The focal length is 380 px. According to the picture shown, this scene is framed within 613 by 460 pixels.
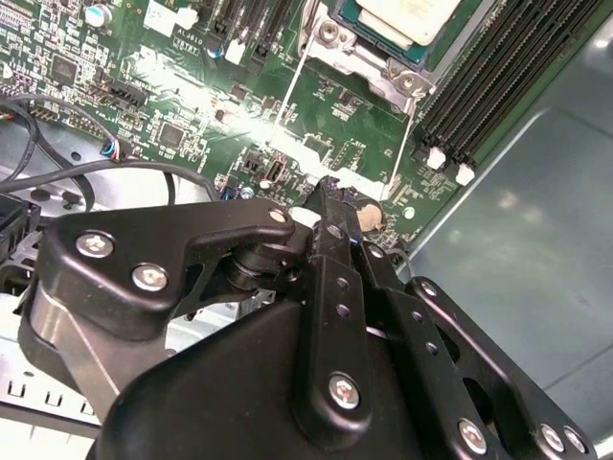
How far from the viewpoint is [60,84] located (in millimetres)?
192

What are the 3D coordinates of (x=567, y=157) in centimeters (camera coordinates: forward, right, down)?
(17.1, 12.0, -3.2)

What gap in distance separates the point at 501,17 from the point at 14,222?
24.2 centimetres

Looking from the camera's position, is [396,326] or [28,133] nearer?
[396,326]

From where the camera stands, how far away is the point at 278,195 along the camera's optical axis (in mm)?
231

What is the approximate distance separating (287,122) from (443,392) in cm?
16.3

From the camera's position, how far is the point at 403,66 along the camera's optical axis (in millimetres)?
186

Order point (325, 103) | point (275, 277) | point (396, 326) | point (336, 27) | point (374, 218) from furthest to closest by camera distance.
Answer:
point (374, 218), point (325, 103), point (336, 27), point (275, 277), point (396, 326)

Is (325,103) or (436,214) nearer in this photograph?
(325,103)

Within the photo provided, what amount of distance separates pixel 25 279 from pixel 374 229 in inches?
7.76

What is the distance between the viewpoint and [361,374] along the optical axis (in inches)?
2.66

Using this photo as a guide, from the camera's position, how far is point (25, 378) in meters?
0.196

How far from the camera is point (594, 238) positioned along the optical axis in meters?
0.145

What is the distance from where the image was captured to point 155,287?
68 millimetres

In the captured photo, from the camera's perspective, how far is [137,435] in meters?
0.048

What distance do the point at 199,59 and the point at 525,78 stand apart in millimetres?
165

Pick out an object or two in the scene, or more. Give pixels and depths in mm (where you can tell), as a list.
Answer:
- socket [374,69]: 184 mm
- nearby wire lever [397,162]
- glossy green circuit board [330,144]: 213 mm

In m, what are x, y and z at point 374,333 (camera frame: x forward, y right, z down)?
(0.092, 0.017, 0.025)
